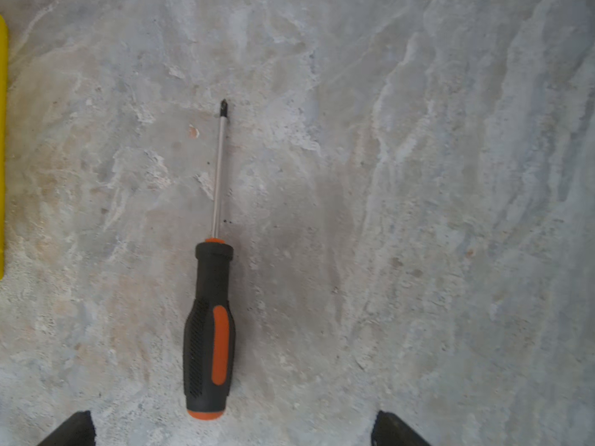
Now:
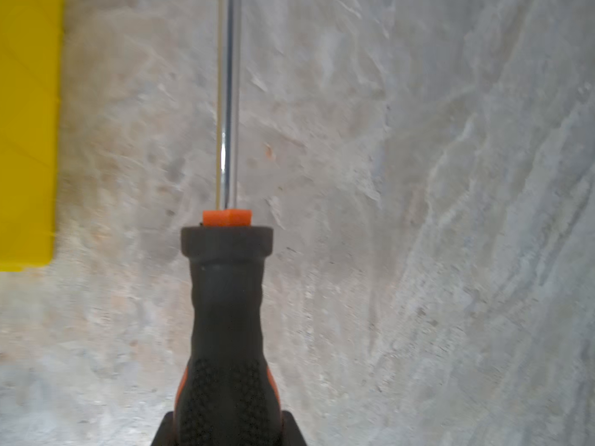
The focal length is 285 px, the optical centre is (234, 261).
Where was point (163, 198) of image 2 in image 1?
[96, 199]
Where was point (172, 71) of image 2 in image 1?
[98, 85]
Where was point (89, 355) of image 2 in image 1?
[36, 364]
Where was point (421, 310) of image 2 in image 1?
[396, 261]
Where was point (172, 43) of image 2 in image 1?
[97, 63]
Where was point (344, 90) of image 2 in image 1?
[264, 54]
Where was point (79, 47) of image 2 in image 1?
[22, 89]
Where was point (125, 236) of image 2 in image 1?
[64, 241]
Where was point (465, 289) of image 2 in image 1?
[451, 225]
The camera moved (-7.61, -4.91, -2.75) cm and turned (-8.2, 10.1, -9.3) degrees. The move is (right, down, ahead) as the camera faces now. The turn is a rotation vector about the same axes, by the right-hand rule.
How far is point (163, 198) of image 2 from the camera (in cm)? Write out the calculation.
In image 1: (96, 199)
Lens distortion: small
Corrected for the turn = (96, 199) rotated by (8.2, -10.1, 9.3) degrees = (36, 115)
Shift in x = 36 - 163 = -127 px
Pixels from centre = 36 - 234 = -198 px
Depth = (focal length · move right - pixels from centre · move ahead) / shift = (285 · (-7.61) - (-198) · (-2.75)) / (-127) = (-2168.85 - 544.5) / (-127) = -2713.35 / (-127) = 21.4 cm
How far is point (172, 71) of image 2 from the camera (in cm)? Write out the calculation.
In image 1: (98, 85)
Lens distortion: small, but non-square pixels can throw off triangulation
Depth by eye ≈ 21.9 cm
